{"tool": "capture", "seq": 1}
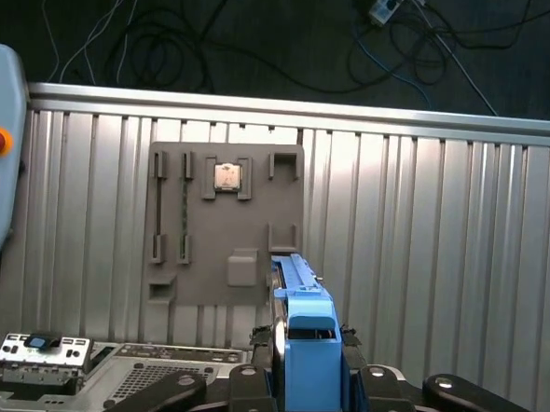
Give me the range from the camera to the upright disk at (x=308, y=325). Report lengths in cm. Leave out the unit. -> 13.8
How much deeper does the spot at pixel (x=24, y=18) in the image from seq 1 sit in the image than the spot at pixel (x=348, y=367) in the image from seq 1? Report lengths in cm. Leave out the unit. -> 121.2
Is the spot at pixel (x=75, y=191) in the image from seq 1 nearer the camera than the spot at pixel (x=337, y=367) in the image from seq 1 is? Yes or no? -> No.
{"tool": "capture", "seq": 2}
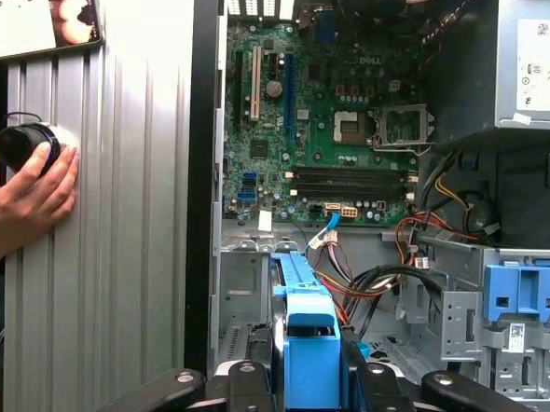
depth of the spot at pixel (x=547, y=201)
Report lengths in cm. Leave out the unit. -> 37.5
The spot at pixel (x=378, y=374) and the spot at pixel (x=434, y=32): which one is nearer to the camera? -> spot at pixel (x=378, y=374)
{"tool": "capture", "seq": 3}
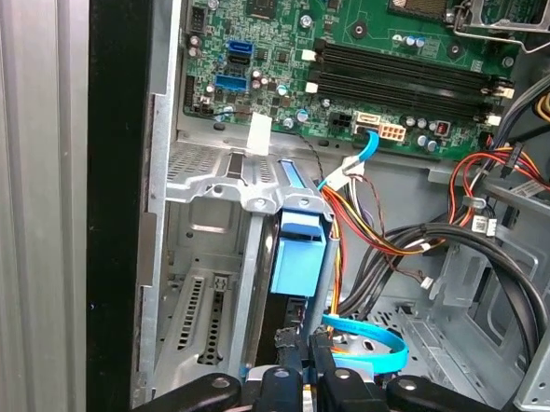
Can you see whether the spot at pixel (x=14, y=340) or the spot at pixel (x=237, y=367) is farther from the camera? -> spot at pixel (x=14, y=340)
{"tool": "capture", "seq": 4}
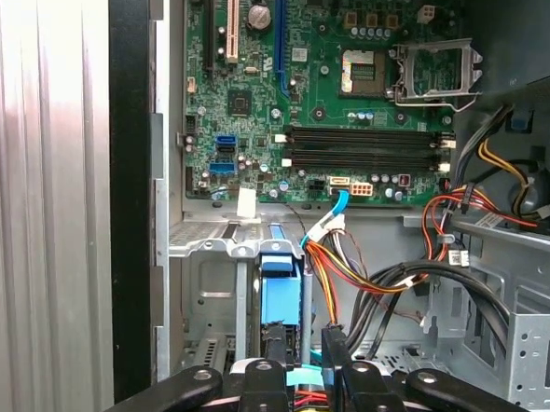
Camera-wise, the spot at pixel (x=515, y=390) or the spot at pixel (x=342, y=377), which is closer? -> spot at pixel (x=342, y=377)
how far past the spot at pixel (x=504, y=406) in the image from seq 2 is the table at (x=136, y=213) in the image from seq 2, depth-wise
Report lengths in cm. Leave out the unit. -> 37.2
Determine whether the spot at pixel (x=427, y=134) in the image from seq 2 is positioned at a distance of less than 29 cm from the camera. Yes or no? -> No.
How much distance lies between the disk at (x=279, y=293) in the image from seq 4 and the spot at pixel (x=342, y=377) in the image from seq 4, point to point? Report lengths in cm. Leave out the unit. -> 9.3
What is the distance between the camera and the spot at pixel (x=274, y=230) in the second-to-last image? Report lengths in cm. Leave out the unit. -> 16.9
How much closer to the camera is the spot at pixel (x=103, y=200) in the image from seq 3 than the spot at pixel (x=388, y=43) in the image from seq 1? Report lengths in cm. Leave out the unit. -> 120.6
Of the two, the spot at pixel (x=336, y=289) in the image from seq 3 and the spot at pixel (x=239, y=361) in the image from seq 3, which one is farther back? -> spot at pixel (x=336, y=289) in the image from seq 3
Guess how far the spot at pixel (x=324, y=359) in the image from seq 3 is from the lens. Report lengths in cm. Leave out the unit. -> 12.8
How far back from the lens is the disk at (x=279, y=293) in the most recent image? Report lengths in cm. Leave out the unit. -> 20.4
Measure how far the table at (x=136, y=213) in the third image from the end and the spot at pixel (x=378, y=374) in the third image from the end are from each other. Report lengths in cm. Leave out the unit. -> 41.5
